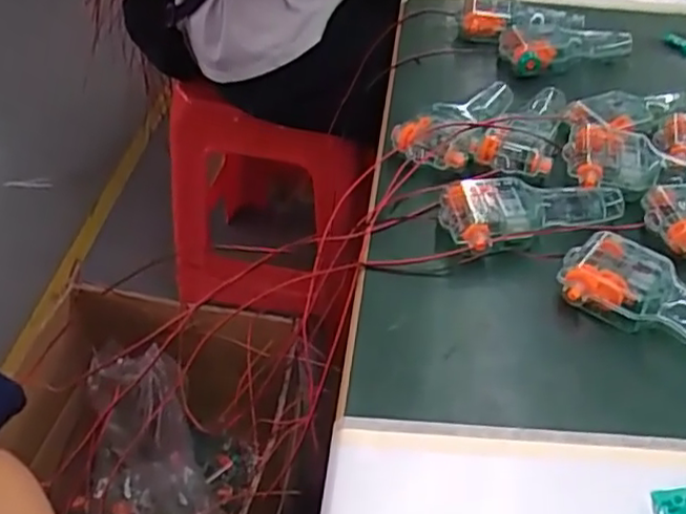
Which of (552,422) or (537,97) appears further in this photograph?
(537,97)

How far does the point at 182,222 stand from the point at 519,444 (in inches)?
35.37

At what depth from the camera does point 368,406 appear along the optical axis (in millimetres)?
373

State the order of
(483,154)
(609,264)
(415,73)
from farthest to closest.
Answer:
(415,73) > (483,154) > (609,264)

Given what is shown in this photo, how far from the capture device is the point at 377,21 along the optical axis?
0.931m

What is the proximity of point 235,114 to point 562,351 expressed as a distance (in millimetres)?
748

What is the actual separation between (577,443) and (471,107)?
0.301m

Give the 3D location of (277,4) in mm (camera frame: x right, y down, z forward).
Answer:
(-83, -329, 926)

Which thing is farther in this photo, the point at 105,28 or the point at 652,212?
the point at 105,28

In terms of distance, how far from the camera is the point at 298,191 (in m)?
1.334

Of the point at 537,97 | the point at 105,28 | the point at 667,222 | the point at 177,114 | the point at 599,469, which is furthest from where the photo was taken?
the point at 105,28

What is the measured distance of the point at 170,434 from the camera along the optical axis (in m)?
0.949

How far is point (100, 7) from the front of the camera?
5.424ft

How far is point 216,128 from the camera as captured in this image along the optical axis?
42.12 inches

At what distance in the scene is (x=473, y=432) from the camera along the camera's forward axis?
36.0cm

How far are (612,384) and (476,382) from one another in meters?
0.079

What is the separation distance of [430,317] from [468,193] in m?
0.093

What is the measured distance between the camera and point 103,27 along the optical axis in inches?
66.36

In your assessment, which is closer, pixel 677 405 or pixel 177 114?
pixel 677 405

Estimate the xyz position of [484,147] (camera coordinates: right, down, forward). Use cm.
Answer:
(10.6, -8.2, 51.3)

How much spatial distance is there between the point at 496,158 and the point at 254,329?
1.493 feet

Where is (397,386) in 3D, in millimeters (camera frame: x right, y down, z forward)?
(31, 72, 381)

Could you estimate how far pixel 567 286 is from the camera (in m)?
0.413
